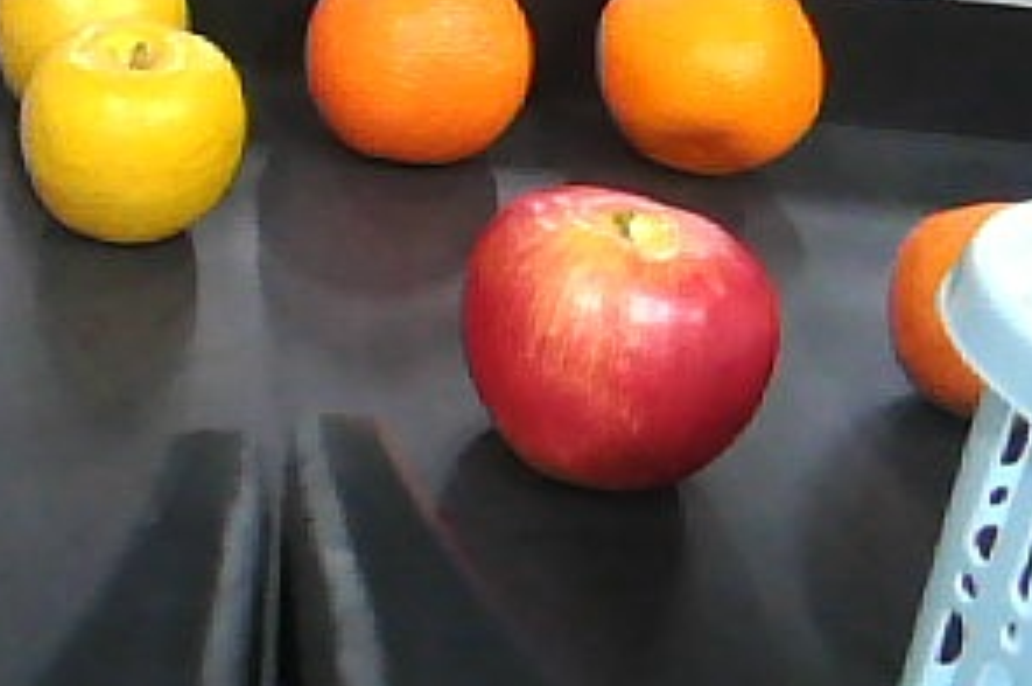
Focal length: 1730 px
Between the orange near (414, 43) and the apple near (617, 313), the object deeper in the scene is the orange.
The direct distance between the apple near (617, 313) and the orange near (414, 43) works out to 205mm.
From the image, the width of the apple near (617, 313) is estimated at 94mm.
